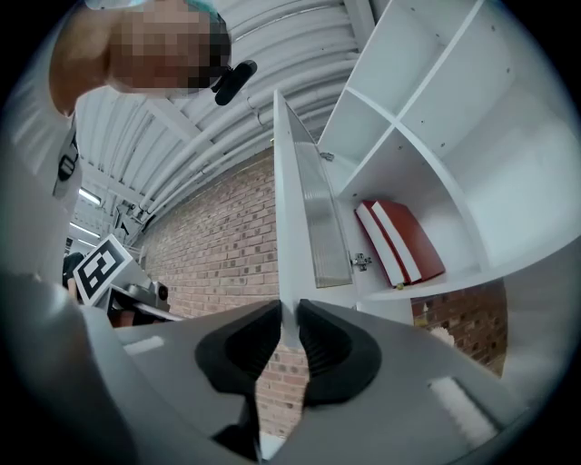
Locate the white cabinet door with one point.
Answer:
(293, 228)

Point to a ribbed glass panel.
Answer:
[327, 228]

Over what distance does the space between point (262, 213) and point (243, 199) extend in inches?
10.39

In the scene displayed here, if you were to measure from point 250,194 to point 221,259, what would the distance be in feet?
1.714

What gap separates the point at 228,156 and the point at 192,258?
3.295 ft

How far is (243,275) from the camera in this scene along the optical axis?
2.526 feet

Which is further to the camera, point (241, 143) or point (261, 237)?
point (241, 143)

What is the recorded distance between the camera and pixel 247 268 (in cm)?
77.9

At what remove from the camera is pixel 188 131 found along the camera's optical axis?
1009mm

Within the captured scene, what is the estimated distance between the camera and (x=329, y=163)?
518 mm

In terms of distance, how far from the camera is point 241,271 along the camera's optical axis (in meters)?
0.789

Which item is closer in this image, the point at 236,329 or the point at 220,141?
the point at 236,329

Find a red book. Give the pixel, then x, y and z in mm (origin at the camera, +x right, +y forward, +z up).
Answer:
[398, 241], at (263, 282, -26)

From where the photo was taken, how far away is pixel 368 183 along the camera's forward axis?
366 mm

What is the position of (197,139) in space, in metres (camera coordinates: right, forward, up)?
(-0.826, 0.944, 0.809)

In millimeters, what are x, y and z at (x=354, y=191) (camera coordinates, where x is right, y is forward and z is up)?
(201, 400, 124)

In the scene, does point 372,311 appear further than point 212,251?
No

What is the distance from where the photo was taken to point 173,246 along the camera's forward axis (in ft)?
4.218

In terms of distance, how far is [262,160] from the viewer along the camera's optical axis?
1.132 metres

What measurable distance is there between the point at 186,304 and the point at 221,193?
40.61 inches
